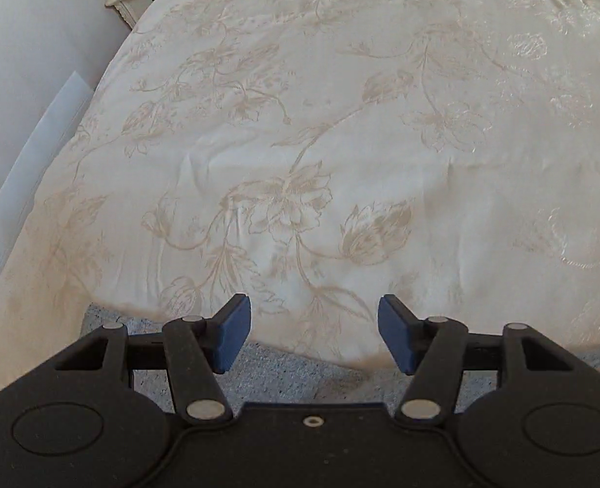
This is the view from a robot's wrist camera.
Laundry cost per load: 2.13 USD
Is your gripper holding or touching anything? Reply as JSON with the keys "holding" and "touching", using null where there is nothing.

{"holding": null, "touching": null}

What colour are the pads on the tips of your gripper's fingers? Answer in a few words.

Dark blue

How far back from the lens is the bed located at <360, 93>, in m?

0.320 metres

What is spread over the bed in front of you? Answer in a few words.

A floral-patterned cover

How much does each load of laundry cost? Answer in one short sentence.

Each load of laundry costs 2.13 USD.

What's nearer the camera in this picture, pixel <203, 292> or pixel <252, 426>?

Pixel <252, 426>

